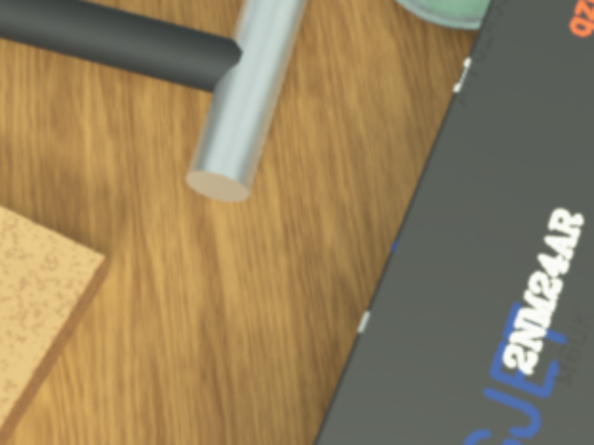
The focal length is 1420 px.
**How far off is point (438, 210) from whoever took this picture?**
264 millimetres

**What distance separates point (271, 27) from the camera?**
604 millimetres

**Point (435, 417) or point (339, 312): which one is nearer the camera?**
Point (435, 417)

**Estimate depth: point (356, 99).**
623 millimetres

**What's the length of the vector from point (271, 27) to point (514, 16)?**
330 millimetres

